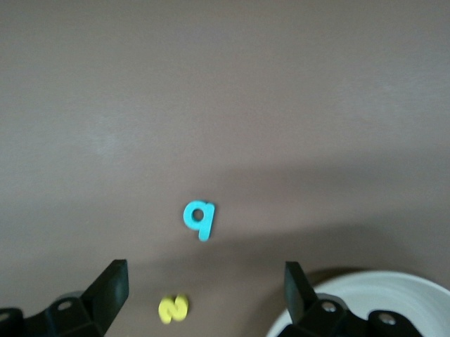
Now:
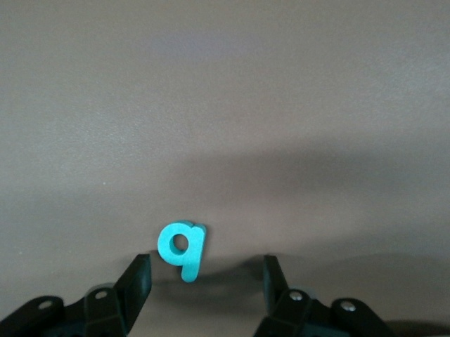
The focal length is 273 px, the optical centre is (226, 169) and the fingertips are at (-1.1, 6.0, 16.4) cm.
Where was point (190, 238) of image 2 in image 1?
[205, 211]
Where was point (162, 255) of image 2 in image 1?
[185, 222]
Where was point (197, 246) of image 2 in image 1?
[209, 217]
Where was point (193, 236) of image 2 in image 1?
[207, 210]
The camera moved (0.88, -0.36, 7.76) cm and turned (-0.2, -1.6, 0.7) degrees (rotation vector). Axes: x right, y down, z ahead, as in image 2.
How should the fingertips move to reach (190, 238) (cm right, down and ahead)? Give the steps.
Same point in image 1: (205, 211)
Lens distortion: small
With the camera's turn undone = (205, 211) rotated by (0.2, 1.6, -0.7) degrees = (213, 210)
Disparity in y = 210 - 238 = -28 px
Pixels from centre = 210 - 169 = 41 px
Depth = (focal length × move down - pixels from centre × move ahead) / disparity = (273 × (-0.36) - 41 × 7.76) / (-28) = (-98.28 - 318.16) / (-28) = -416.44 / (-28) = 14.9 cm
Right of the camera = (x - centre x) × depth / focal length = (190 - 226) × 14.9 / 273 = -2.0 cm
Down from the camera = (y - centre y) × depth / focal length = (238 - 169) × 14.9 / 273 = 3.8 cm
From the fingertips = (right, down, depth) - fingertips = (-2.0, 3.8, 14.9) - (-1.1, 6.0, 16.4) = (-0.9, -2.2, -1.5) cm
Would the fingertips close on that exact spot? no
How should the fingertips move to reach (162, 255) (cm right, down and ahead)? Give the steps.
Same point in image 1: (185, 222)
Lens distortion: small
With the camera's turn undone = (185, 222) rotated by (0.2, 1.6, -0.7) degrees = (193, 221)
Disparity in y = 221 - 255 = -34 px
Pixels from centre = 221 - 169 = 52 px
Depth = (focal length × move down - pixels from centre × move ahead) / disparity = (273 × (-0.36) - 52 × 7.76) / (-34) = (-98.28 - 403.52) / (-34) = -501.8 / (-34) = 14.8 cm
Right of the camera = (x - centre x) × depth / focal length = (162 - 226) × 14.8 / 273 = -3.5 cm
Down from the camera = (y - centre y) × depth / focal length = (255 - 169) × 14.8 / 273 = 4.7 cm
From the fingertips = (right, down, depth) - fingertips = (-3.5, 4.7, 14.8) - (-1.1, 6.0, 16.4) = (-2.4, -1.3, -1.6) cm
Would the fingertips close on that exact spot? maybe
